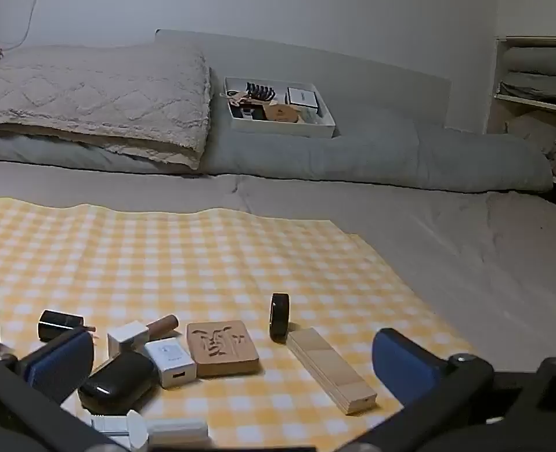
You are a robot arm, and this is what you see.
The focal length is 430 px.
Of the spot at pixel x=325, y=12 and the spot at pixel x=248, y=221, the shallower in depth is the spot at pixel x=248, y=221.
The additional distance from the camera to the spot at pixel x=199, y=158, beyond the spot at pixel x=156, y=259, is 47.1 cm.
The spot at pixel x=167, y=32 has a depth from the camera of 133.3 cm.
